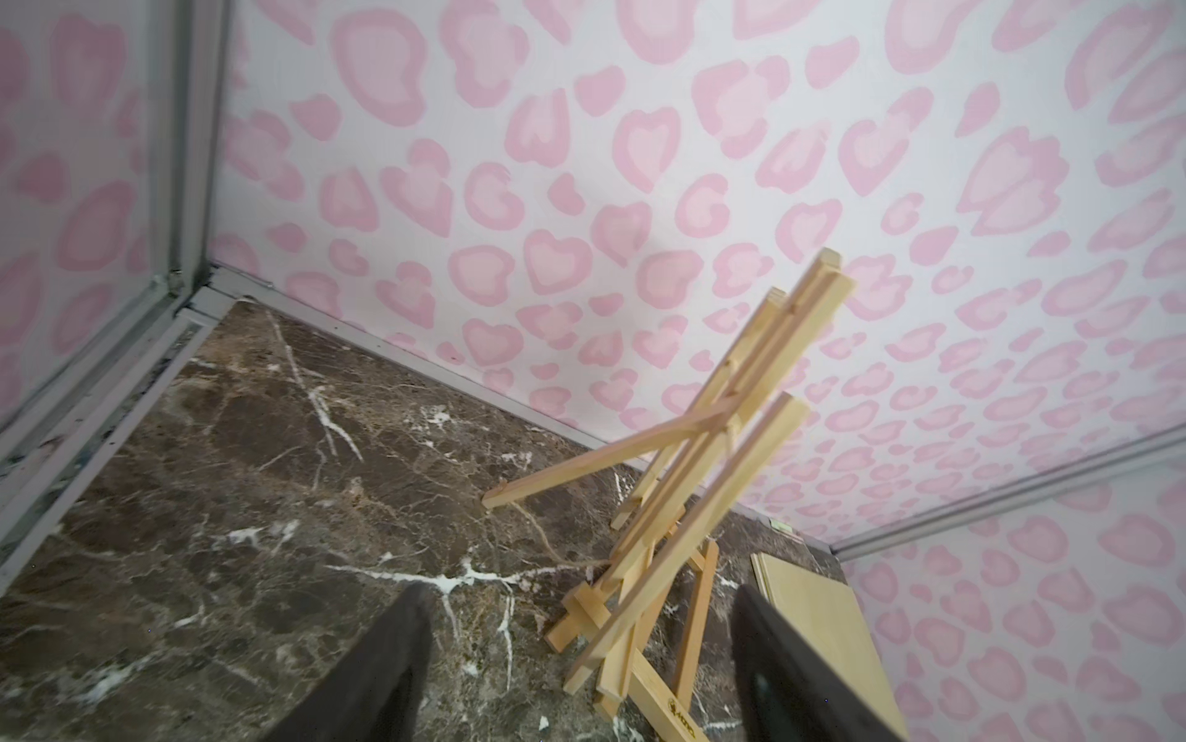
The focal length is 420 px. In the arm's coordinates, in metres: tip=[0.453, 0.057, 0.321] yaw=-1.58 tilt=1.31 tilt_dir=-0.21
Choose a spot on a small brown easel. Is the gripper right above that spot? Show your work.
Small brown easel: at (788, 320)
Where the gripper would land: (294, 733)
Gap right in the image ≈ 0.146 m
Gap up in the image ≈ 0.175 m
Image right, in the arm's axes = (cos(yaw), sin(yaw)) = (cos(-1.58), sin(-1.58)) = (-0.009, -1.000)
Image up, in the arm's axes = (-sin(yaw), cos(yaw)) = (1.000, -0.009)
Move = gap right × image right + gap up × image up = 0.146 × (-0.009, -1.000) + 0.175 × (1.000, -0.009) = (0.174, -0.148) m
Target = tip + move = (0.453, 0.057) + (0.174, -0.148) = (0.627, -0.091) m
Distance to move = √(0.174² + (-0.148)²) = 0.228 m
Lined up (within 0.02 m)? 0.228 ≥ 0.02, so no
